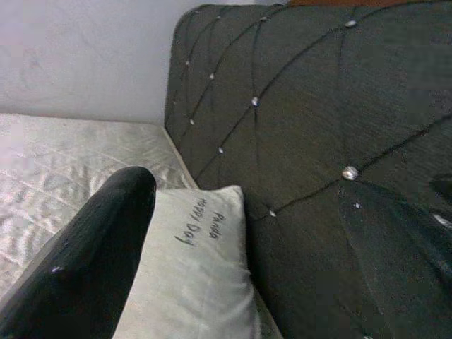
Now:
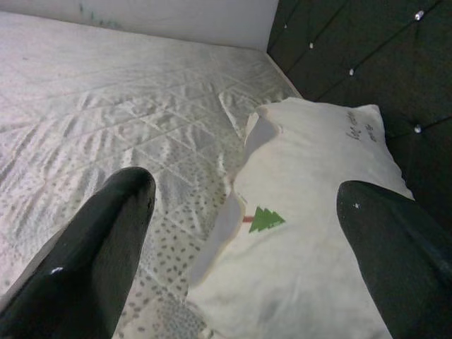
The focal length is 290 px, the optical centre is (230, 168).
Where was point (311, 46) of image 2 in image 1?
[191, 122]
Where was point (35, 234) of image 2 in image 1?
out of view
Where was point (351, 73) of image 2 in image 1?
[219, 151]
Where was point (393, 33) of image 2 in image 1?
[241, 115]
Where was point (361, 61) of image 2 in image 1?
[224, 140]
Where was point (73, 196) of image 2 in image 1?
out of view
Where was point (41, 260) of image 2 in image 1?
on the gripper
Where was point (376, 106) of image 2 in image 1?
[238, 187]
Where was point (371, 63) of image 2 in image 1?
[231, 142]
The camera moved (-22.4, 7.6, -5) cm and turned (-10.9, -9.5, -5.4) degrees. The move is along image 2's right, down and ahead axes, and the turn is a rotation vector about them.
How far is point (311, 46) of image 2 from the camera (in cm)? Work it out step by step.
Match in image 1: (191, 122)
Lens distortion: small
Without the rotation = (191, 122) rotated by (10.9, 9.5, 5.4) degrees = (246, 62)
Shift in x = 246 - 311 = -65 px
Pixels from centre = 246 - 230 = 16 px
Depth = (focal length × move right - pixels from centre × move ahead) / shift = (290 × (-22.4) - 16 × (-5)) / (-65) = (-6496 - (-80)) / (-65) = -6416 / (-65) = 98.7 cm
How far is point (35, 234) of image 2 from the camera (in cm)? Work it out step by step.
Match in image 1: out of view, so can't triangulate
Depth by eye ≈ 42.6 cm
